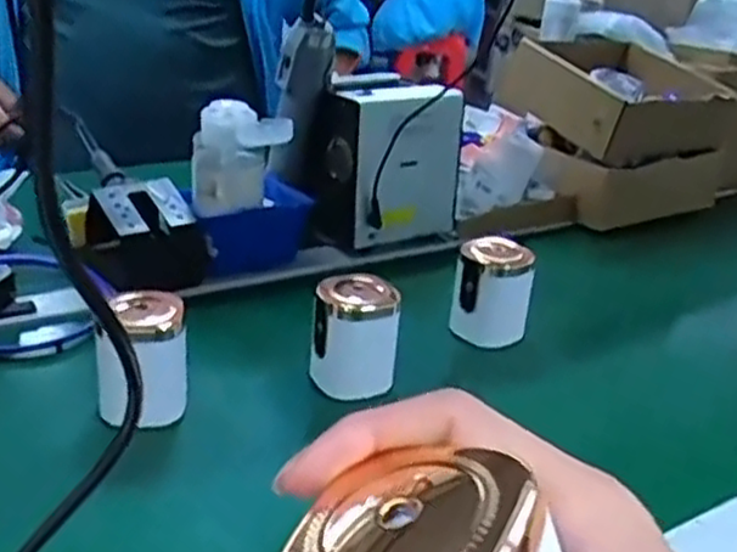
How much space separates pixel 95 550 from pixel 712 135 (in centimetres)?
82.8

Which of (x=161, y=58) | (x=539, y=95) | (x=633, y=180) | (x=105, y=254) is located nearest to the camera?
(x=105, y=254)

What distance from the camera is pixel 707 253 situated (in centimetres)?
106.5

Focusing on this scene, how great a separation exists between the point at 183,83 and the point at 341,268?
22.43 inches

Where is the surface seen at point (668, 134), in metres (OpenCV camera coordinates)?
(0.339, -0.160, 0.962)

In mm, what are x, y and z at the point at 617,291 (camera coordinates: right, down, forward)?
(271, 17, 928)

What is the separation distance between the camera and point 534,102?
41.07 inches

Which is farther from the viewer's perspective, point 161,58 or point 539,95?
point 161,58

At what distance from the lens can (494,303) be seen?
2.191ft

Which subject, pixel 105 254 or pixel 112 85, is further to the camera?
pixel 112 85

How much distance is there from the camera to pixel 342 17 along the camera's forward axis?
4.324 ft

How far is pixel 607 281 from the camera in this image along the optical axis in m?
0.94

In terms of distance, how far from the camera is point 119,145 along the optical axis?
1271 millimetres

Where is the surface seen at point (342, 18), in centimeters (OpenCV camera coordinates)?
(-4.1, -40.1, 132.3)

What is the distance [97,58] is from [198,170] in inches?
23.05

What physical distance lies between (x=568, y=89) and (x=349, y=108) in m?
0.29

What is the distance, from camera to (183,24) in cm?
119.3

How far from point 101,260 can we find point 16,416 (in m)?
0.16

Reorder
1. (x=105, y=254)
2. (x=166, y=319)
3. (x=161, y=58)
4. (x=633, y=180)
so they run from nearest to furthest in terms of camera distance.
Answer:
1. (x=166, y=319)
2. (x=105, y=254)
3. (x=633, y=180)
4. (x=161, y=58)

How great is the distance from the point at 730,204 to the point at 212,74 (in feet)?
2.39

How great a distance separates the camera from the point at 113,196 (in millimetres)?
703

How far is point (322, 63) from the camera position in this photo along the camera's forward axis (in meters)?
0.76
